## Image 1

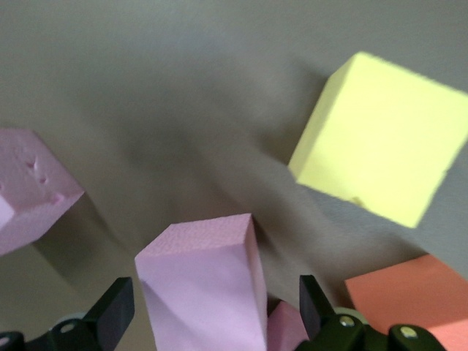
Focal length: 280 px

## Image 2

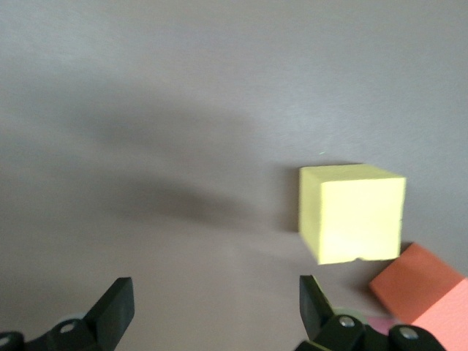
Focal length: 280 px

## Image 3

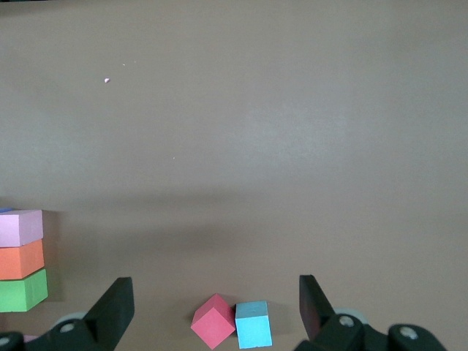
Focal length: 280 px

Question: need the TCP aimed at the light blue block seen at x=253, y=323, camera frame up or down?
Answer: down

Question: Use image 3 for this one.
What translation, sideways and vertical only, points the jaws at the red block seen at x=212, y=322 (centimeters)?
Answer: left 2.8 cm, down 24.8 cm

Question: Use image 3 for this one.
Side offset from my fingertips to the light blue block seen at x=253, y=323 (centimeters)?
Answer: right 4.6 cm

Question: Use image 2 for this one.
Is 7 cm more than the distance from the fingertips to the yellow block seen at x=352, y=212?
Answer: no

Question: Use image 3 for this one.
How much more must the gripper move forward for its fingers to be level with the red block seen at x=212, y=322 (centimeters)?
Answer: 32.8 cm

